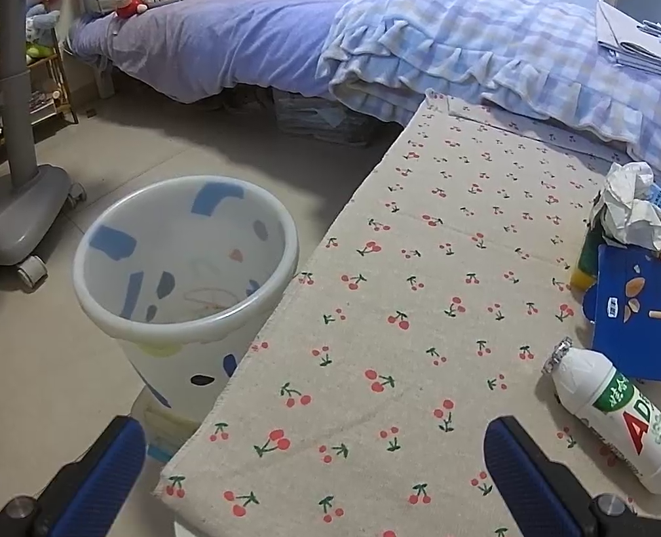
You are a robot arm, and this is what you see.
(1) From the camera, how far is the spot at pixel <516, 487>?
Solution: Estimated at 8.2 cm.
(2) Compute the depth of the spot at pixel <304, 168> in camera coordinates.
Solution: The depth is 98.5 cm.
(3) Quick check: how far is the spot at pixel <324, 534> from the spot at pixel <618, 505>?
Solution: 13.3 cm
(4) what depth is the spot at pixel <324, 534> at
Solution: Maybe 15.2 cm.
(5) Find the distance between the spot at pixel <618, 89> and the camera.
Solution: Maybe 38.5 cm.
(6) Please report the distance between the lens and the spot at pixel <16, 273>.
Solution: Roughly 71.4 cm.
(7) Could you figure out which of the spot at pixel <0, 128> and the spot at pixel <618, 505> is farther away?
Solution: the spot at pixel <0, 128>
